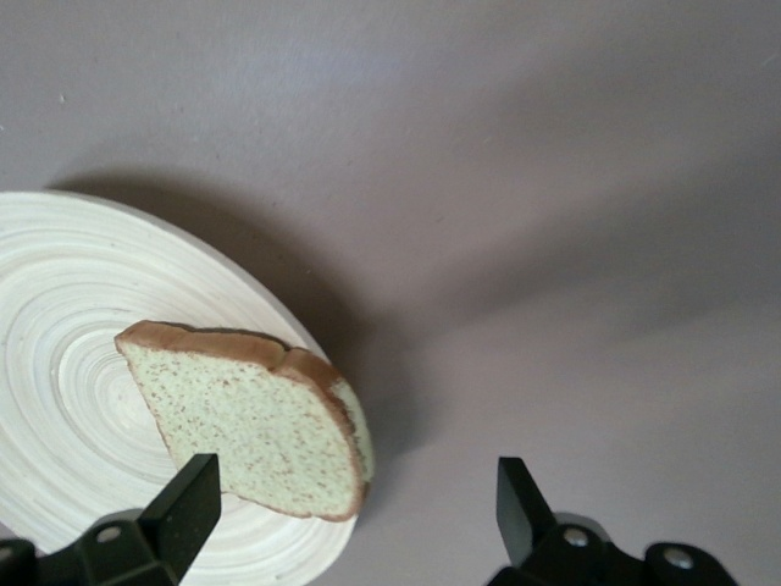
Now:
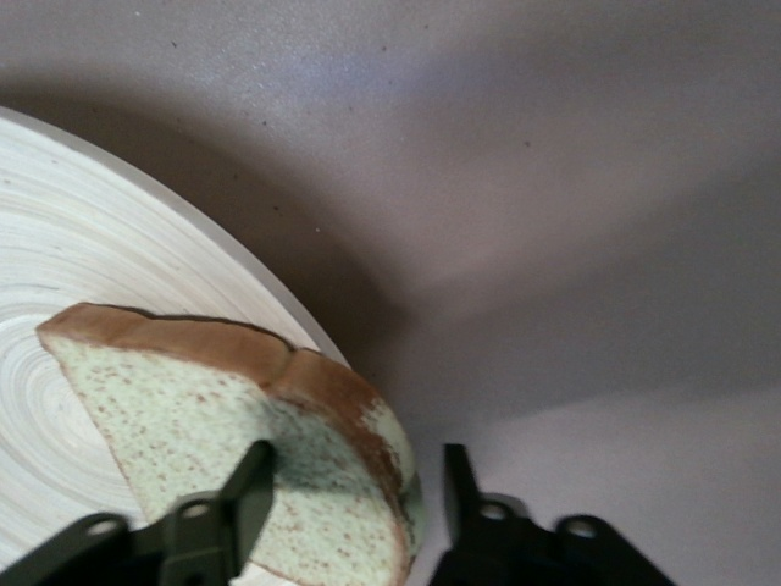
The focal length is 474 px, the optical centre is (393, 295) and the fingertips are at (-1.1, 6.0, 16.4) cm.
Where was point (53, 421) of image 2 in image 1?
[113, 408]
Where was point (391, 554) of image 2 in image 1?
[351, 480]
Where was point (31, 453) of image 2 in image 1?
[93, 433]
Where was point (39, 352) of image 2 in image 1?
[111, 355]
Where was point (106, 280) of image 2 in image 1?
[166, 305]
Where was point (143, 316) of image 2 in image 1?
[186, 330]
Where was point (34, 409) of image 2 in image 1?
[100, 399]
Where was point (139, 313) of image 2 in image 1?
[183, 328]
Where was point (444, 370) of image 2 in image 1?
[396, 365]
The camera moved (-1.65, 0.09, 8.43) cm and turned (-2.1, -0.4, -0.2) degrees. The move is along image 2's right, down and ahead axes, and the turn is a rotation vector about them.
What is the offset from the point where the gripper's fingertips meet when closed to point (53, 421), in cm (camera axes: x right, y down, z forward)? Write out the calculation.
Match in image 1: (113, 408)
Lens distortion: small
Corrected for the turn = (113, 408) rotated by (2.1, 0.4, 0.2) degrees = (119, 388)
Parallax in x = 119 − 53 = 66 px
Pixels from centre = 119 − 393 = -274 px
Depth = (focal length × move right − pixels from centre × move ahead) / parallax = (474 × (-1.65) − (-274) × 8.43) / 66 = (-782.1 − (-2309.82)) / 66 = 1527.72 / 66 = 23.1 cm
Right of the camera ≈ -16.8 cm
Down from the camera ≈ 6.3 cm
From the fingertips = (right, down, depth) − fingertips = (-16.8, 6.3, 23.1) − (-1.1, 6.0, 16.4) = (-15.7, 0.3, 6.7) cm
Is that point where the fingertips would close? no
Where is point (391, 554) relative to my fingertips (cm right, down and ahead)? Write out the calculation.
Match in image 1: (351, 480)
Lens distortion: small
Corrected for the turn = (351, 480) rotated by (2.1, 0.4, 0.2) degrees = (354, 460)
Parallax in y = 460 − 554 = -94 px
Pixels from centre = 460 − 295 = 165 px
Depth = (focal length × move down − pixels from centre × move ahead) / parallax = (474 × 0.09 − 165 × 8.43) / (-94) = (42.66 − 1390.95) / (-94) = -1348.29 / (-94) = 14.3 cm
Right of the camera = (x − centre x) × depth / focal length = (391 − 393) × 14.3 / 474 = -0.1 cm
Down from the camera = (y − centre y) × depth / focal length = (554 − 295) × 14.3 / 474 = 7.8 cm
From the fingertips = (right, down, depth) − fingertips = (-0.1, 7.8, 14.3) − (-1.1, 6.0, 16.4) = (1.0, 1.8, -2.1) cm
Is that point where the fingertips would close? maybe
